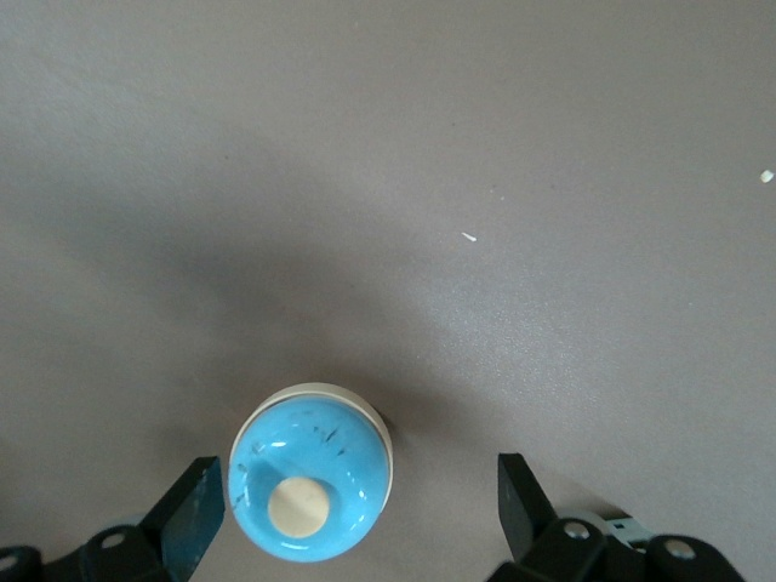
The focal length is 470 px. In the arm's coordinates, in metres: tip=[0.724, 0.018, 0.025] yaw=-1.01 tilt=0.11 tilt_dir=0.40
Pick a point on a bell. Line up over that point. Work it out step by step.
Bell: pixel (311, 488)
Spot straight below the gripper: (359, 463)
Offset right in the image ≈ -0.016 m
Offset up in the image ≈ -0.003 m
Image right, in the arm's axes = (cos(yaw), sin(yaw)) = (cos(-1.01), sin(-1.01)) = (0.532, -0.847)
Image up, in the arm's axes = (-sin(yaw), cos(yaw)) = (0.847, 0.532)
Move = offset right × image right + offset up × image up = -0.016 × (0.532, -0.847) + (-0.003) × (0.847, 0.532) = (-0.011, 0.012) m
Goal = tip + move = (0.724, 0.018) + (-0.011, 0.012) = (0.713, 0.030) m
Length of the move = √((-0.011)² + 0.012²) = 0.016 m
Already lined up (within 0.02 m)? 0.016 < 0.02, so yes
